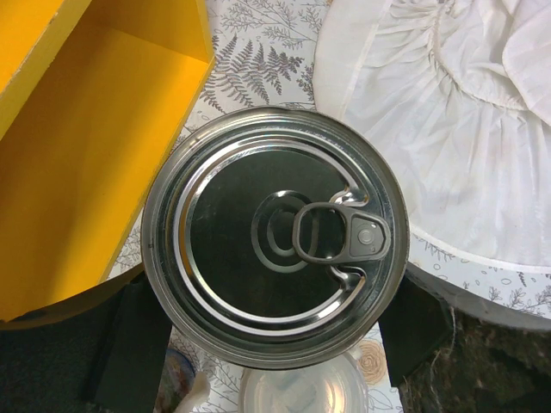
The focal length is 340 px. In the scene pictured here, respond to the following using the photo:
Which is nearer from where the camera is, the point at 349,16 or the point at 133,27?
the point at 133,27

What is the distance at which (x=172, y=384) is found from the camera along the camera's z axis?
0.239 m

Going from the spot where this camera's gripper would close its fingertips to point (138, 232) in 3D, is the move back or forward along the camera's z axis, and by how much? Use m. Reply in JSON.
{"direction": "forward", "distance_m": 0.171}

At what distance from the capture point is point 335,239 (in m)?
0.105

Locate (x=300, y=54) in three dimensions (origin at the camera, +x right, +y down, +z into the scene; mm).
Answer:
(24, -176, 378)

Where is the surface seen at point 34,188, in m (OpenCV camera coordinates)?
(-0.228, -0.020, 0.312)

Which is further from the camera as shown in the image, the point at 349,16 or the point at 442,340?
the point at 349,16

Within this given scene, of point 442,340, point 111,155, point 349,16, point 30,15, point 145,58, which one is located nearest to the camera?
point 442,340

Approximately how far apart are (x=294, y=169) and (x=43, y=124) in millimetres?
329

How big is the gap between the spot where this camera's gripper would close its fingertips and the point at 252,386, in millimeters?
75

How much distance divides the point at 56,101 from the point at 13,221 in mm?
125

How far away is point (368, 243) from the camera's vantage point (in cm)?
10.2

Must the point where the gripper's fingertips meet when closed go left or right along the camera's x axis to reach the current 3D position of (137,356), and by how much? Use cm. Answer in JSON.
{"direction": "left", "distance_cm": 4.1}

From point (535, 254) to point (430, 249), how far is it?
0.362 ft

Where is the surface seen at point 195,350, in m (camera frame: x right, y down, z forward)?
(-0.074, 0.125, 0.299)

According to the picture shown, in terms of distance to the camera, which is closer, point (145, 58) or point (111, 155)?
point (111, 155)

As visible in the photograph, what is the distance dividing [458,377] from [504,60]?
0.404 m

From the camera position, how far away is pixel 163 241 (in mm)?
103

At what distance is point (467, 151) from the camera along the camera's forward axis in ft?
1.174

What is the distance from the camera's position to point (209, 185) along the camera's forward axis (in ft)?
0.351

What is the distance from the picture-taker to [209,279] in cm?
10.3

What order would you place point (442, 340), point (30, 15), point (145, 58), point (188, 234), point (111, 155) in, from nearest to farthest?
1. point (442, 340)
2. point (188, 234)
3. point (30, 15)
4. point (111, 155)
5. point (145, 58)

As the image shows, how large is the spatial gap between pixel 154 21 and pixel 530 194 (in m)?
0.422

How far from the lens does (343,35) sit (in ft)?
1.224

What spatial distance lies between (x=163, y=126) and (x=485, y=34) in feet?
1.208

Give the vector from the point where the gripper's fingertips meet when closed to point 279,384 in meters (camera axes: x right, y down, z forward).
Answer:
(0.001, 0.070, 0.021)

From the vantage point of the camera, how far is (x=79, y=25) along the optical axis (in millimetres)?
355
